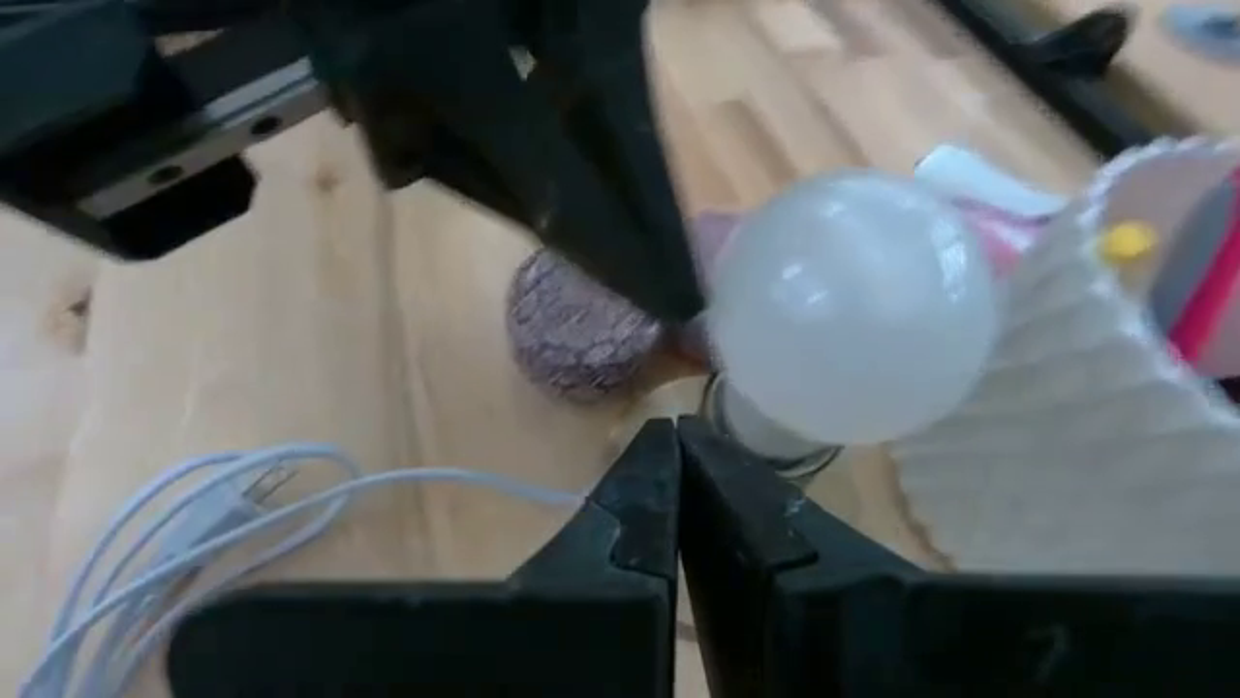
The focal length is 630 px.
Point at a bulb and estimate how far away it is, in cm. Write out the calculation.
Location: (849, 317)
Endpoints: (717, 353), (985, 264)
Span in pixels = sqrt((985 - 717)^2 + (353 - 264)^2) = 282 px
Actual span ≈ 5.5 cm
Depth = focal length * actual span / span in pixels = 630 * 5.5 / 282 = 12.3 cm
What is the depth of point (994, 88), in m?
0.40
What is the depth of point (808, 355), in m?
0.12
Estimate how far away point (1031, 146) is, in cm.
37.0
